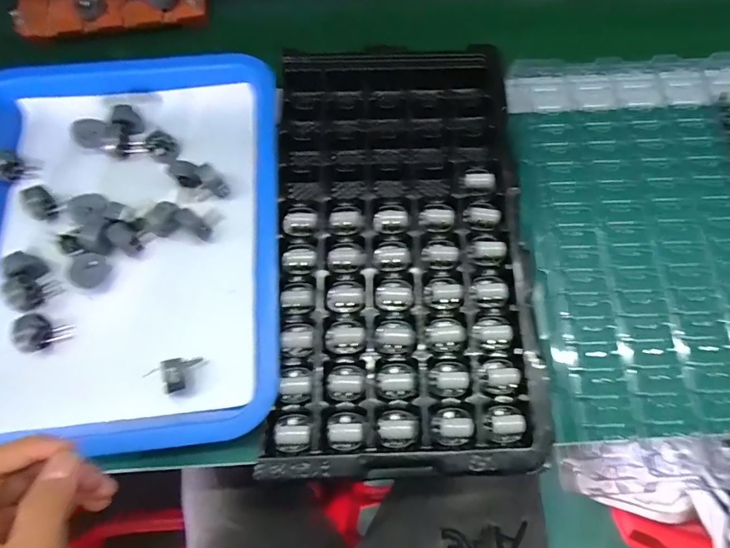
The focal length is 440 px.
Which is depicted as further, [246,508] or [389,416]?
[246,508]

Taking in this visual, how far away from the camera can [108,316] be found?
38.1 centimetres

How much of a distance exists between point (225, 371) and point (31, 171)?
0.817ft

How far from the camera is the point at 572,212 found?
1.187 feet

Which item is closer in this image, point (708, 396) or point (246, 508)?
point (708, 396)

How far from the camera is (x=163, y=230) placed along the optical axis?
38.0 centimetres

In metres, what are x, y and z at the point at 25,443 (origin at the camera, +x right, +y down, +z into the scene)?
(-0.179, 0.090, 0.249)

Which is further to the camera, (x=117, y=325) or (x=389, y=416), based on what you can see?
(x=117, y=325)

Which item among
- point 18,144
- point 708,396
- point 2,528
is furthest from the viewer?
point 18,144

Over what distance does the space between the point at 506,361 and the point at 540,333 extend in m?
0.037

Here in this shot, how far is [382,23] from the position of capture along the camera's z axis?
3.989ft

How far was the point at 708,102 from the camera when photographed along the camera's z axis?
1.259 feet

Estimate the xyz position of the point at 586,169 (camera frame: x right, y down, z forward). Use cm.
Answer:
(19.5, -9.2, 37.1)

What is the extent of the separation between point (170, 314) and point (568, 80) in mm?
427

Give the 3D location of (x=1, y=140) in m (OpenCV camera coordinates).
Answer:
(-0.315, -0.116, 0.411)

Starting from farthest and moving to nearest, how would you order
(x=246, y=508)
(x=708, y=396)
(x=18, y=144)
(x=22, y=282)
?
(x=246, y=508) > (x=18, y=144) > (x=22, y=282) > (x=708, y=396)

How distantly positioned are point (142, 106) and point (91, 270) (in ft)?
0.525

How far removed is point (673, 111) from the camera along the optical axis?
1.259 feet

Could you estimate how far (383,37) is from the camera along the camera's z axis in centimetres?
123.2

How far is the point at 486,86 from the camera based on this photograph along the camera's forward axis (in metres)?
0.388

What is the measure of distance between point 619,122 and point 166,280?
0.429 meters

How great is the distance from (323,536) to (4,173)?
1.481 feet

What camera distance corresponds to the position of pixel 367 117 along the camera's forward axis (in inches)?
16.12
